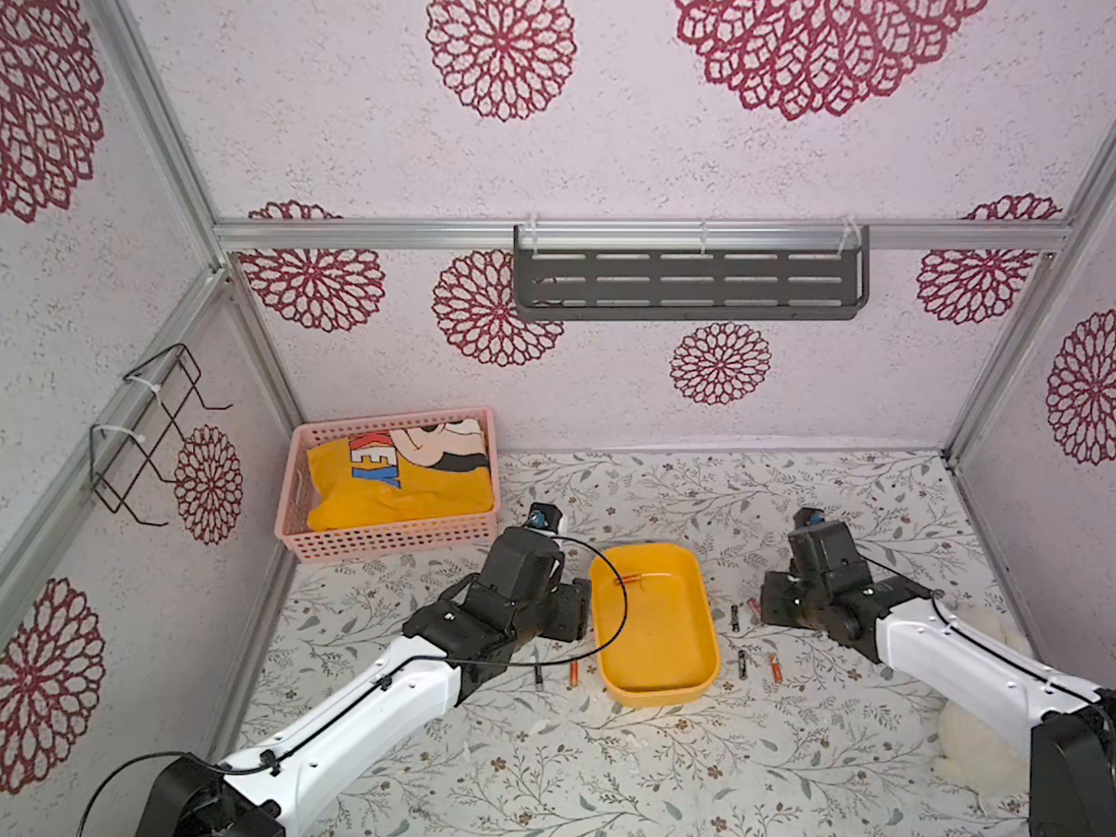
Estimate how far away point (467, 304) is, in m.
1.058
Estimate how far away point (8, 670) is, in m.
0.645
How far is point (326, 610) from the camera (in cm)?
103.9
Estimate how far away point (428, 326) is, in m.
1.083
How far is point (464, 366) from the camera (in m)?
1.146
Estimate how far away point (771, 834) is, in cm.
82.9
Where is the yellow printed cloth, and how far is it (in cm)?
(438, 465), 113.1 cm
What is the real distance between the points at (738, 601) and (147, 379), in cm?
83.2
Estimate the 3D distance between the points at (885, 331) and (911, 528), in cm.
32.6
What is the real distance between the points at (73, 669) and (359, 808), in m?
0.351
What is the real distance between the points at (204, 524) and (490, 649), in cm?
61.4
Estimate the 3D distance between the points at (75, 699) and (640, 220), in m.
0.891
